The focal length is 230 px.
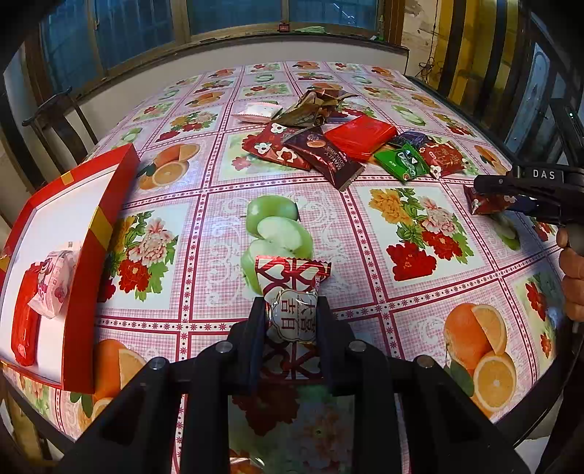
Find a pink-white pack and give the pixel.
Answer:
[54, 280]

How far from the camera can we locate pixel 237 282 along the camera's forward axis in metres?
0.14

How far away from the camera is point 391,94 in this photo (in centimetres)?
37.8

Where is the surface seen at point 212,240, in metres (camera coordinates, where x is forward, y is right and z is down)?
(0.159, -0.058, -0.003)

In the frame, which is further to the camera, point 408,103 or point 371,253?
point 408,103

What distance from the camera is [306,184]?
193 millimetres

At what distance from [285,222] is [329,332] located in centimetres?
9.8

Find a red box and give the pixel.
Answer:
(78, 255)

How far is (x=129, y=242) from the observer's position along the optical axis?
6.30 inches

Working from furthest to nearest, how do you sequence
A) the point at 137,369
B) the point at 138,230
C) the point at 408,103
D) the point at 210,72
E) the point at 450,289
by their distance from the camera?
the point at 210,72 → the point at 408,103 → the point at 138,230 → the point at 450,289 → the point at 137,369

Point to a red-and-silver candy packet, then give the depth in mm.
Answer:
[294,291], 116 mm

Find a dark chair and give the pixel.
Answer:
(54, 120)

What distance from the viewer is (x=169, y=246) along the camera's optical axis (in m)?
0.16

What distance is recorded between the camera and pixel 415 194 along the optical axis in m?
0.19

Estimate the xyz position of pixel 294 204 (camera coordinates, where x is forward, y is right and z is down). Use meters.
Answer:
(0.179, 0.003, -0.033)

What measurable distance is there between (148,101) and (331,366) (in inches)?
25.87

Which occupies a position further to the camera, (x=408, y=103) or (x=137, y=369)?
(x=408, y=103)

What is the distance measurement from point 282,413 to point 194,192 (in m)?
0.19

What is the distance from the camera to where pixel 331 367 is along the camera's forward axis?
6.9 cm

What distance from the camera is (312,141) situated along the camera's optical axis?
0.19 metres

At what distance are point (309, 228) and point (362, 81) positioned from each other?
0.50 m
